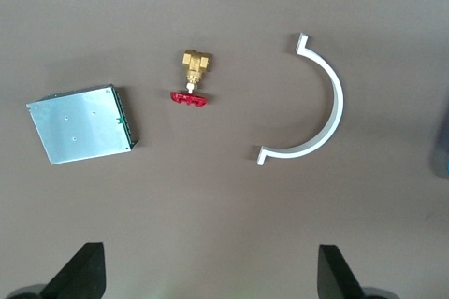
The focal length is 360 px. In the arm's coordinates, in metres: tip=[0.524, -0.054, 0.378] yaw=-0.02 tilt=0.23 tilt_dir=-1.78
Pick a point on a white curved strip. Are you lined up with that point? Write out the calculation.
White curved strip: pixel (325, 133)
Spot straight below the gripper: (238, 89)
Offset right in the image ≈ 0.127 m
Offset up in the image ≈ -0.060 m
Image right, in the arm's axes = (cos(yaw), sin(yaw)) = (cos(-0.02), sin(-0.02)) = (1.000, -0.020)
Image up, in the arm's axes = (-sin(yaw), cos(yaw)) = (0.020, 1.000)
Move = offset right * image right + offset up * image up = 0.127 * (1.000, -0.020) + (-0.060) * (0.020, 1.000) = (0.126, -0.063) m
Goal = tip + move = (0.524, -0.054) + (0.126, -0.063) = (0.650, -0.117) m
Distance to move = sqrt(0.126^2 + (-0.063)^2) = 0.141 m
Lined up (within 0.02 m)? 0.141 >= 0.02, so no
